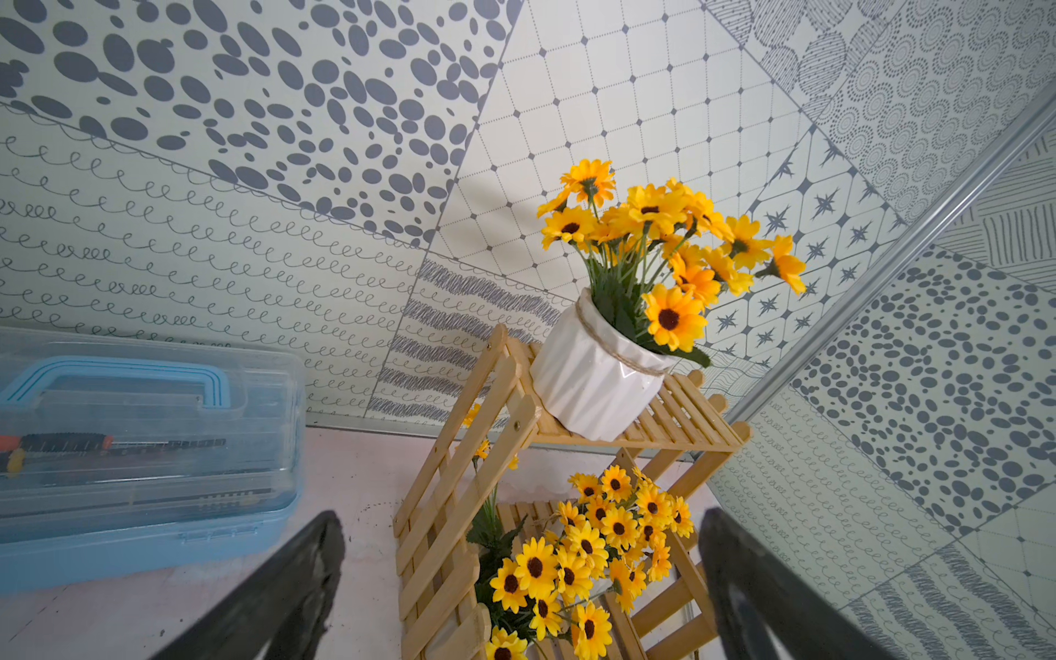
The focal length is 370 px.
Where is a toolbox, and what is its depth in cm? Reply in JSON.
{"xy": [152, 436], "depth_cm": 31.1}
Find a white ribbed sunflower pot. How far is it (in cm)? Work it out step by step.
Location: (595, 390)
Edge pixels: (548, 335), (643, 409)
Apparent size = √((643 - 548)² + (409 - 335)²) = 120 px
Real size ≈ 8.5 cm
Distance from the camera = focal length × real size / apparent size = 370 × 8.5 / 120 = 26.2 cm
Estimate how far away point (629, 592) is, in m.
0.37
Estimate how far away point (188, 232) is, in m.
0.36
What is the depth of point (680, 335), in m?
0.19
